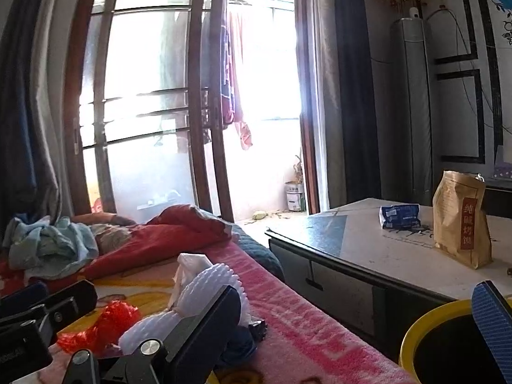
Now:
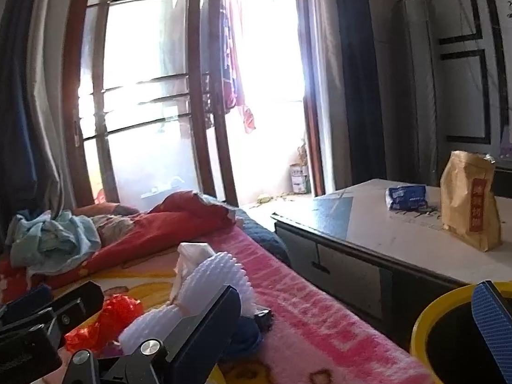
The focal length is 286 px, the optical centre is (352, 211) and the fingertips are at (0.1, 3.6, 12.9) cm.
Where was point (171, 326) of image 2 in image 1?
[170, 328]
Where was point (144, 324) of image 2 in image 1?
[144, 327]
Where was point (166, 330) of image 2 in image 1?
[166, 332]
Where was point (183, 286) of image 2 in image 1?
[182, 294]
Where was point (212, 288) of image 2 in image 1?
[210, 296]
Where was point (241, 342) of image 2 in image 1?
[236, 350]
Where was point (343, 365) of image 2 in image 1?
[333, 373]
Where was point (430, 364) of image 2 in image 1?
[417, 375]
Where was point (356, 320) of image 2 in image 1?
[346, 331]
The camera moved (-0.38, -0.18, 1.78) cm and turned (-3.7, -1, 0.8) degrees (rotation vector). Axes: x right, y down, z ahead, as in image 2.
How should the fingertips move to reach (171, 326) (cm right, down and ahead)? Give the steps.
Match in image 1: (170, 328)
Lens distortion: too large to triangulate
Depth ≈ 18.5 cm
Right of the camera ≈ -14.8 cm
Down from the camera ≈ 9.4 cm
From the fingertips = (right, down, depth) - fingertips = (-14.8, 9.4, 18.5) - (0.1, 3.6, 12.9) = (-14.9, 5.8, 5.6) cm
Between the fingers? no
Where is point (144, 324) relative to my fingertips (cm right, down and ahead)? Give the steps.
Match in image 1: (144, 327)
Lens distortion: too large to triangulate
Depth ≈ 17.5 cm
Right of the camera ≈ -17.2 cm
Down from the camera ≈ 9.3 cm
From the fingertips = (right, down, depth) - fingertips = (-17.2, 9.3, 17.5) - (0.1, 3.6, 12.9) = (-17.3, 5.7, 4.6) cm
Between the fingers? no
